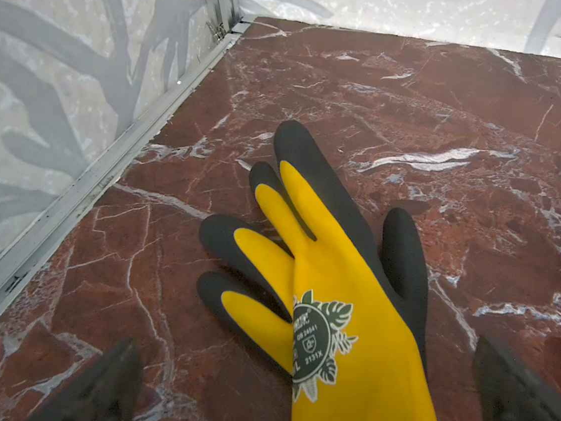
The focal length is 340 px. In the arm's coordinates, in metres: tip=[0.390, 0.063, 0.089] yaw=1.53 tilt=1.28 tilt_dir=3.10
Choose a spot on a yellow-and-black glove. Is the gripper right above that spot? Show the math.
Yellow-and-black glove: at (353, 297)
Going straight down, the gripper lands at: (304, 403)
Gap right in the picture ≈ 0.022 m
Gap up in the picture ≈ 0.034 m
Picture right, in the arm's axes = (cos(yaw), sin(yaw)) = (cos(1.53), sin(1.53)) = (0.041, 0.999)
Picture up, in the arm's axes = (-sin(yaw), cos(yaw)) = (-0.999, 0.041)
Move = gap right × picture right + gap up × picture up = 0.022 × (0.041, 0.999) + 0.034 × (-0.999, 0.041) = (-0.033, 0.023) m
Goal = tip + move = (0.390, 0.063) + (-0.033, 0.023) = (0.357, 0.086) m
Distance to move = √((-0.033)² + 0.023²) = 0.040 m
Lined up (within 0.02 m)? 0.040 ≥ 0.02, so no
